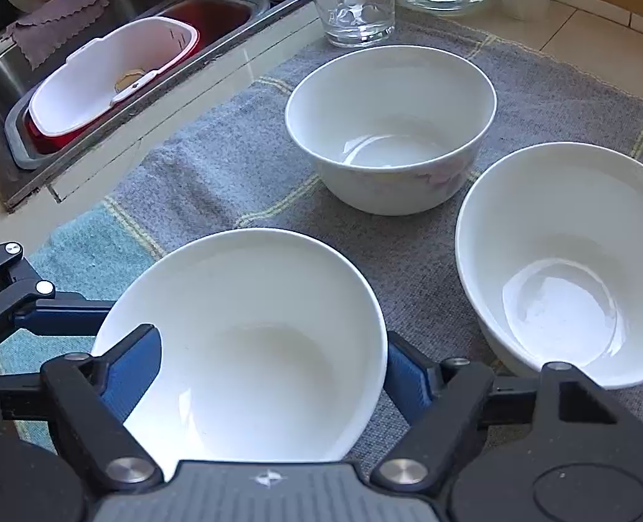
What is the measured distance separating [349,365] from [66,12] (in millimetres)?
928

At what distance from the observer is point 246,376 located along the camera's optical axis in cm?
15.6

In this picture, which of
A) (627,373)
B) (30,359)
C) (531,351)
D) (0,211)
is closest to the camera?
(627,373)

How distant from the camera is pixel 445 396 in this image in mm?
84

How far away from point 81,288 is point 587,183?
279 mm

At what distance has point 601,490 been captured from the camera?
5.1 centimetres

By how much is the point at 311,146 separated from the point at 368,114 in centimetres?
5.2

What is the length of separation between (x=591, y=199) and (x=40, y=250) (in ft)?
1.086

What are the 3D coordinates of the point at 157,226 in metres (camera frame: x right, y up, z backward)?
(-0.099, 0.020, -0.267)

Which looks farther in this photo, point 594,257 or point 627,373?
point 594,257

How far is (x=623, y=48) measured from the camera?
297 mm

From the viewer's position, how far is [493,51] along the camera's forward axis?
1.017 feet

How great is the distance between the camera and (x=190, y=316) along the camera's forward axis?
0.528 ft

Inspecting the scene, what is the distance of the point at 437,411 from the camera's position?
79mm

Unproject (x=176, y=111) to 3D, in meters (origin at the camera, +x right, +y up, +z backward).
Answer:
(-0.115, 0.120, -0.345)

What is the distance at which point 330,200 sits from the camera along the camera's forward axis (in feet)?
0.825

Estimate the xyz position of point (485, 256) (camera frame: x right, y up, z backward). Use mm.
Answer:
(65, 1, -177)

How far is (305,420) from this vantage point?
0.460 feet

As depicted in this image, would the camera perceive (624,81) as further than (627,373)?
Yes

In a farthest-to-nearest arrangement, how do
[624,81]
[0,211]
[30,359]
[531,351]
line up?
1. [0,211]
2. [624,81]
3. [30,359]
4. [531,351]

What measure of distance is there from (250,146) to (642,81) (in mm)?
302

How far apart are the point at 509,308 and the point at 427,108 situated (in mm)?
128

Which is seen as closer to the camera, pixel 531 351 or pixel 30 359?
pixel 531 351
